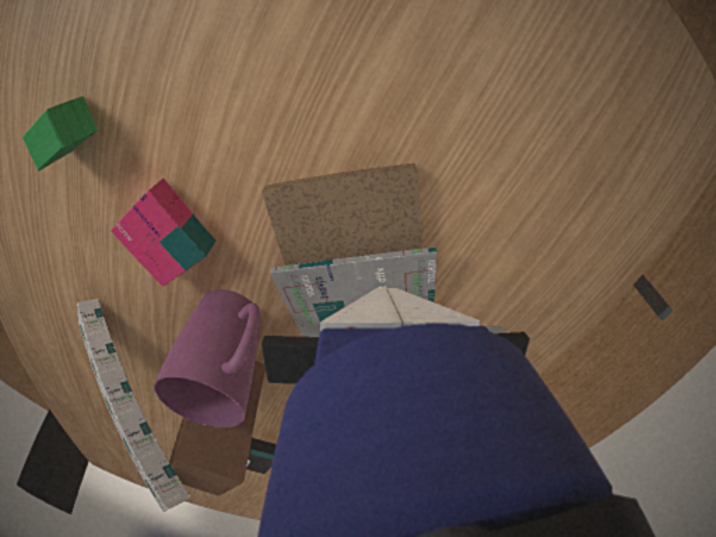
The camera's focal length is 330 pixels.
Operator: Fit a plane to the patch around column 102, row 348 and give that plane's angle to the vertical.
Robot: 0 deg
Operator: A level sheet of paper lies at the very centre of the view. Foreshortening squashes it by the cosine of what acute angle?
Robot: 37 deg
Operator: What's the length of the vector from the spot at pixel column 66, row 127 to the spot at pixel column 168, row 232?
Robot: 5 inches
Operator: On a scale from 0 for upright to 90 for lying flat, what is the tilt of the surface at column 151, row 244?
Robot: 90 deg
